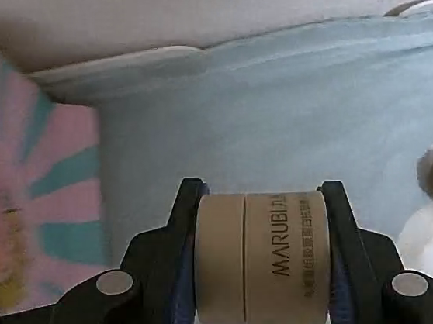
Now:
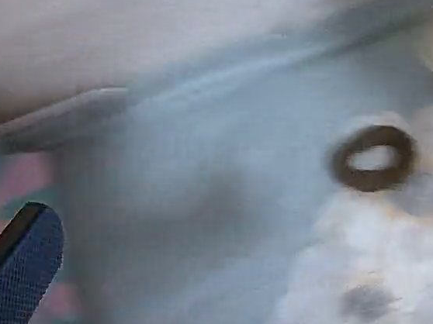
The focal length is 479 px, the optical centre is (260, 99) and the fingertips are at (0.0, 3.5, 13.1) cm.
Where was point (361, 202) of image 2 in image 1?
out of view
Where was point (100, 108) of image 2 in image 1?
[168, 67]
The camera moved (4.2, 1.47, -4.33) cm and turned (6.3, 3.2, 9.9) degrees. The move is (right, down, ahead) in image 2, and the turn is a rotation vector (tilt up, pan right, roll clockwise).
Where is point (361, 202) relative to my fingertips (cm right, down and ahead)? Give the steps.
Same point in image 1: out of view, so can't triangulate
Depth ≈ 30.5 cm
Right of the camera ≈ 6.7 cm
Down from the camera ≈ 6.7 cm
Offset = (right, down, depth) − fingertips = (6.7, 6.7, 30.5) − (0.0, 3.5, 13.1) = (6.7, 3.2, 17.4) cm
Between the fingers? no
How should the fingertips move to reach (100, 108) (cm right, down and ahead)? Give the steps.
Same point in image 1: (168, 67)
Lens distortion: too large to triangulate
Depth ≈ 32.5 cm
Right of the camera ≈ -11.3 cm
Down from the camera ≈ 0.6 cm
Offset = (right, down, depth) − fingertips = (-11.3, 0.6, 32.5) − (0.0, 3.5, 13.1) = (-11.3, -2.9, 19.4) cm
Between the fingers? no
